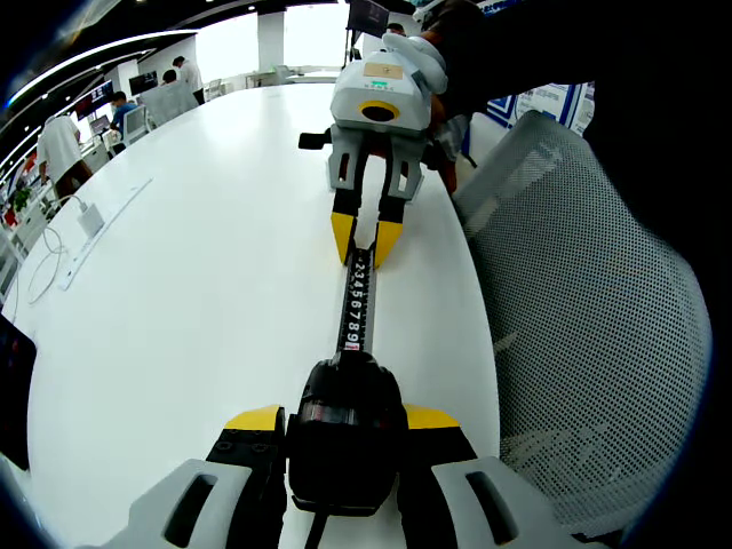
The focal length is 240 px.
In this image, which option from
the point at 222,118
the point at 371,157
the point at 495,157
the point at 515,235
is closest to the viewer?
the point at 515,235

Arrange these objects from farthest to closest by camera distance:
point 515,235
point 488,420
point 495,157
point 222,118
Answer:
point 222,118 → point 495,157 → point 515,235 → point 488,420

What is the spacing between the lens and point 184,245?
0.784ft

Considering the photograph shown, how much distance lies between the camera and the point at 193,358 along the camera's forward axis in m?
0.166

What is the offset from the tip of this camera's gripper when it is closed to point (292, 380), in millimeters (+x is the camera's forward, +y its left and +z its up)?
(52, 49, -9)

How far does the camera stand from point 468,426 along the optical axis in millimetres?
153

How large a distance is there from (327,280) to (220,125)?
0.712 meters

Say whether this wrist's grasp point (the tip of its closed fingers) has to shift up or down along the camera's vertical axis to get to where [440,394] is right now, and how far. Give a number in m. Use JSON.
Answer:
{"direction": "down", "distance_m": 0.024}

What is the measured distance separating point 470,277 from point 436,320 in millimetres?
75

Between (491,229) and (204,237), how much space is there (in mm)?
356

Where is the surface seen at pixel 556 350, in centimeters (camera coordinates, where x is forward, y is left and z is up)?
(15.0, -17.4, -5.3)

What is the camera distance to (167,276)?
0.211 metres

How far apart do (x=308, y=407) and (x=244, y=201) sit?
294 millimetres

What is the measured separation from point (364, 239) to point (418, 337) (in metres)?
0.121

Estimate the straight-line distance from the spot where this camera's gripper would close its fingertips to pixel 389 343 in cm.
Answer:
8.1

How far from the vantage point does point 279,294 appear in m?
0.211

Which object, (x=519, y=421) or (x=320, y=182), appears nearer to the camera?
(x=519, y=421)

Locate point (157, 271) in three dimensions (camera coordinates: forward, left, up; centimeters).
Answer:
(21.3, 22.5, 1.9)

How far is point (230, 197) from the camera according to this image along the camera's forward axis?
29.7 centimetres

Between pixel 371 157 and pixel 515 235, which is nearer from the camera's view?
pixel 515 235

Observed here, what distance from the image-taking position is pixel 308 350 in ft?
0.600

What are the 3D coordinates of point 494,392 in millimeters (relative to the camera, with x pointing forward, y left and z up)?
(169, -121, -89)

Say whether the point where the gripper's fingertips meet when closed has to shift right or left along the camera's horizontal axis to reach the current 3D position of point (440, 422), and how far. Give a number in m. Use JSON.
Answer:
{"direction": "right", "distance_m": 0.032}

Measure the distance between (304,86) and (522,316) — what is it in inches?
62.91

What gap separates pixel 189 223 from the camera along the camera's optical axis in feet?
0.860

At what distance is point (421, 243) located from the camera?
265 mm
